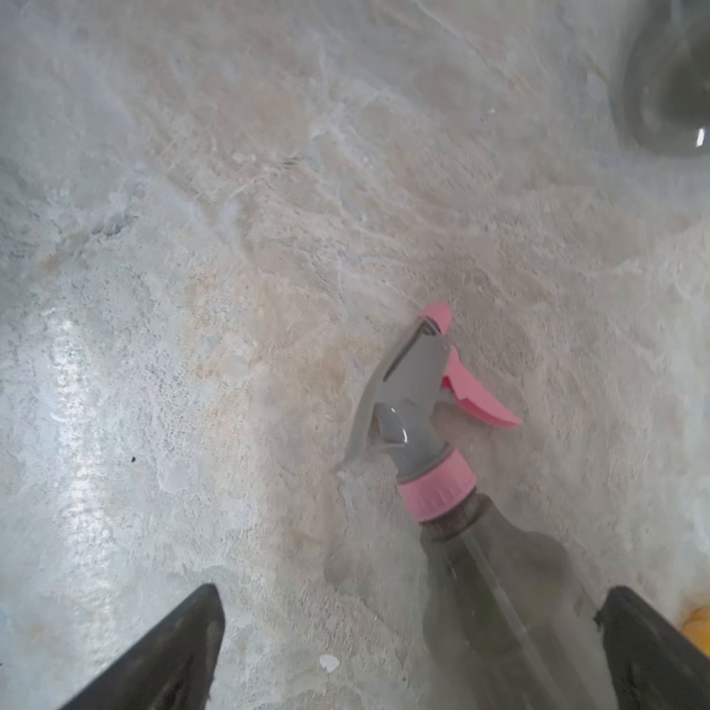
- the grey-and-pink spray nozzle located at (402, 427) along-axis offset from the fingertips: 7.0 centimeters
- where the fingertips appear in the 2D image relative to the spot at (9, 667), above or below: above
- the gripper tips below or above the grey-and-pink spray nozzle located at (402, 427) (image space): below
